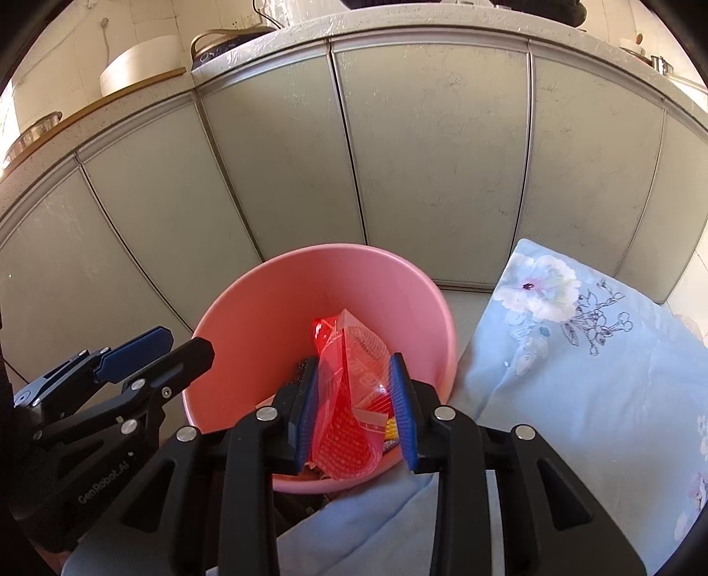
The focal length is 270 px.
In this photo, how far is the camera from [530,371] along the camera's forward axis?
152 mm

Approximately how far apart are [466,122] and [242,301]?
513mm

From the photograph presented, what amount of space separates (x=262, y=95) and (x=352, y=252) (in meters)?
0.506

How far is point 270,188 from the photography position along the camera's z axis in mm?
676

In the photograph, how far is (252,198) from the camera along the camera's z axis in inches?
28.13

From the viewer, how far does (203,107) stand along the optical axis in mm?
508

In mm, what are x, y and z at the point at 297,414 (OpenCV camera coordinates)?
(-18, 39, 79)

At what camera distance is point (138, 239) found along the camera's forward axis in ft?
1.432

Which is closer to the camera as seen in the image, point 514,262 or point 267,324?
point 514,262

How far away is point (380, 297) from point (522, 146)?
1.532 ft

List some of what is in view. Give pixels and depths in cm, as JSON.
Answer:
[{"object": "pink bin", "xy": [332, 248], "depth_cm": 26.8}, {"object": "red plastic wrapper", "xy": [350, 399], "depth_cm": 11.8}, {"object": "light blue flowered pillow", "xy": [575, 355], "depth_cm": 15.3}]

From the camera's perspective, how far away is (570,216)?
49.0 centimetres

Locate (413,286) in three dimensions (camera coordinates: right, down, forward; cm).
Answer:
(5.0, -0.5, 22.8)

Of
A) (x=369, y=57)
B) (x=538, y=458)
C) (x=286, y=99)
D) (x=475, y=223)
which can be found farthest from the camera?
(x=475, y=223)

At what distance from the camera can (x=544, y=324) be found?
0.167 m

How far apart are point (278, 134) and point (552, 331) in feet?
2.123

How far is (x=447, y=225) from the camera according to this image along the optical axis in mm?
633

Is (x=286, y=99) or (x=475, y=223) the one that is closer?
(x=286, y=99)
